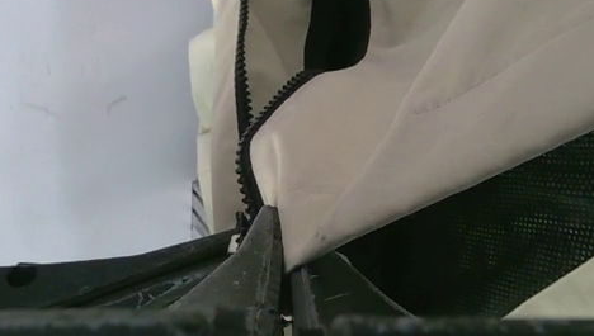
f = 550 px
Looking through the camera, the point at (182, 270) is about 0.188 m away.
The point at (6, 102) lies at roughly 0.706 m from the camera.
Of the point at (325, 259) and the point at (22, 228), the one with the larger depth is the point at (22, 228).
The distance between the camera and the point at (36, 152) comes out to 0.738 m.
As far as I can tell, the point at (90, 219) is 0.792 m from the camera.
